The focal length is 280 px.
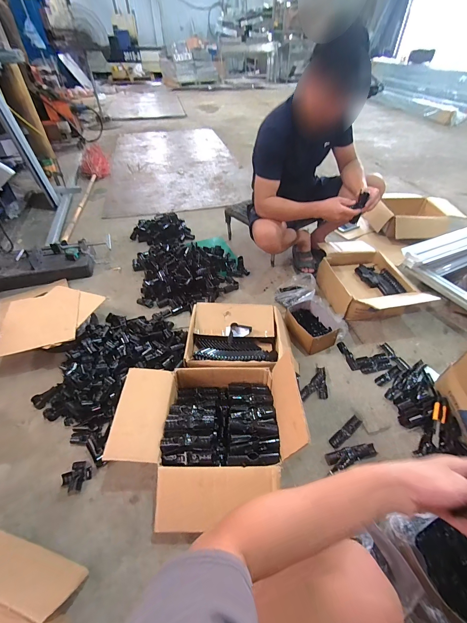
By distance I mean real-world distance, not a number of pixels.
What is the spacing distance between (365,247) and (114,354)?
1236 millimetres

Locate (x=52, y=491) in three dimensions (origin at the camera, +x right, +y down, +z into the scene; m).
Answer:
(-0.486, 0.483, 0.751)

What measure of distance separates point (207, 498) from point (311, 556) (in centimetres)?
38.1

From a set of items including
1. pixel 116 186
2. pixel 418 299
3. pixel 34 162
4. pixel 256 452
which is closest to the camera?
pixel 256 452

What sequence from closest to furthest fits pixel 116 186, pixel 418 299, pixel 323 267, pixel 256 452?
pixel 256 452 < pixel 418 299 < pixel 323 267 < pixel 116 186

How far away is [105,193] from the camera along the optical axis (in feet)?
7.039

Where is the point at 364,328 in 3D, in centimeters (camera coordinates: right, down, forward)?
(55.8, 7.0, 119.0)

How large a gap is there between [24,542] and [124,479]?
23.6 cm

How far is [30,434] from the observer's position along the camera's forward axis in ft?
2.824

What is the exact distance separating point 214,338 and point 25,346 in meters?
0.653

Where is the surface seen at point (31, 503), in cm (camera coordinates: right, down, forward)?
(-53.3, 50.5, 73.6)

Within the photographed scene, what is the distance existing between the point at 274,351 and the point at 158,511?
595mm

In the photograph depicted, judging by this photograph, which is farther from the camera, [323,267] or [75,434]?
[323,267]

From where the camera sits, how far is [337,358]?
1087 mm

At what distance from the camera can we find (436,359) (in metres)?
1.086

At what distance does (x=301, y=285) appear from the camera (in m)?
1.357

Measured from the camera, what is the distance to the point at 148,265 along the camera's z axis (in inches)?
55.02

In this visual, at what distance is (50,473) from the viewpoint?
782mm

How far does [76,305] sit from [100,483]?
654mm

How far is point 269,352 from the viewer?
1042 millimetres

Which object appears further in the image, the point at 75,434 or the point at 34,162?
the point at 34,162

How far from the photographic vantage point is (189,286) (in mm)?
1285

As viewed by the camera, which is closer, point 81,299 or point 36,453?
point 36,453
